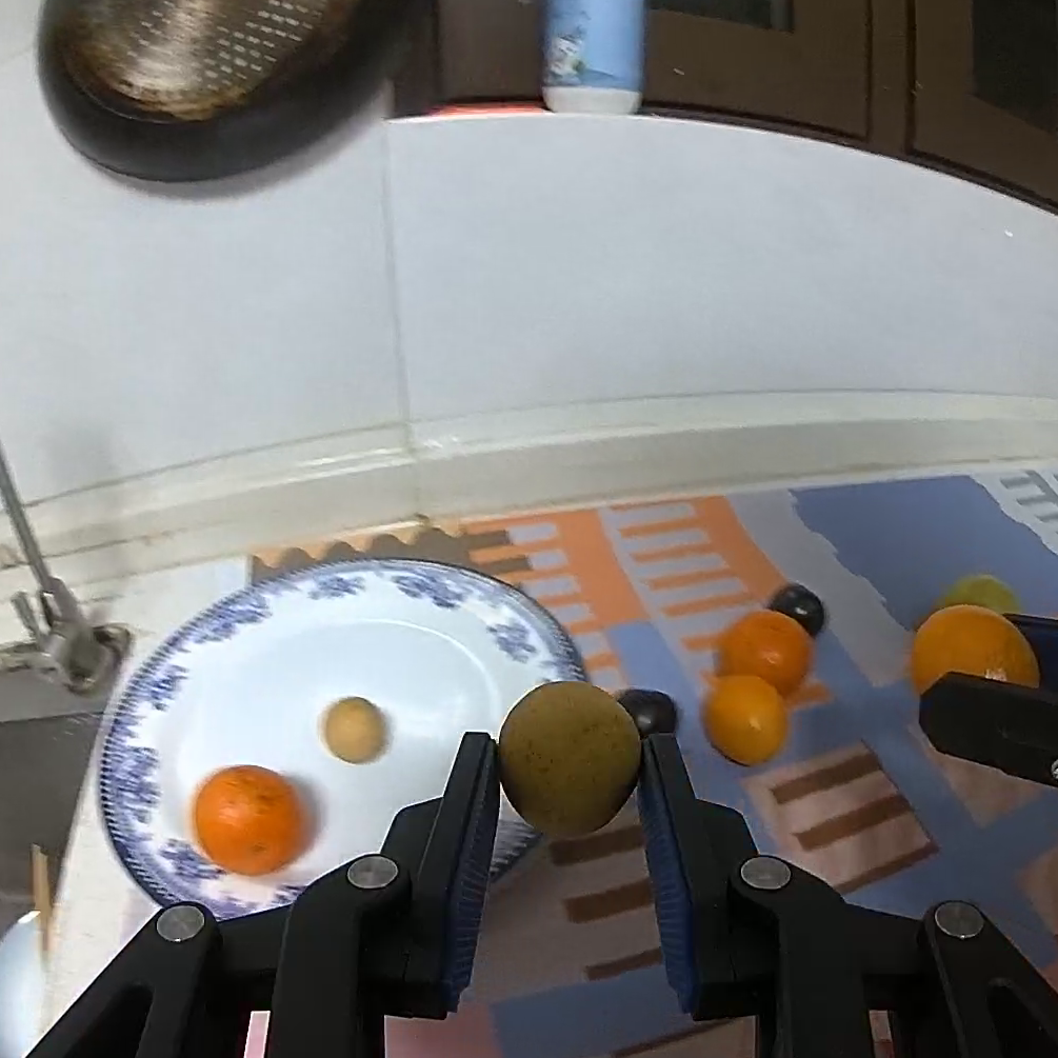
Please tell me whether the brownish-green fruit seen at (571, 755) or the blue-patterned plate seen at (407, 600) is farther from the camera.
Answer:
the blue-patterned plate
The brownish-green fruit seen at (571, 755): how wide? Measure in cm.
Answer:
2.6 cm
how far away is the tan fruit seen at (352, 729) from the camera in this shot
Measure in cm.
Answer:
23.4 cm
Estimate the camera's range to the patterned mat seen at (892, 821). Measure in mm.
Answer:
217 mm
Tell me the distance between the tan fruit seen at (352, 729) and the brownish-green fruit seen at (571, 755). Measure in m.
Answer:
0.151 m
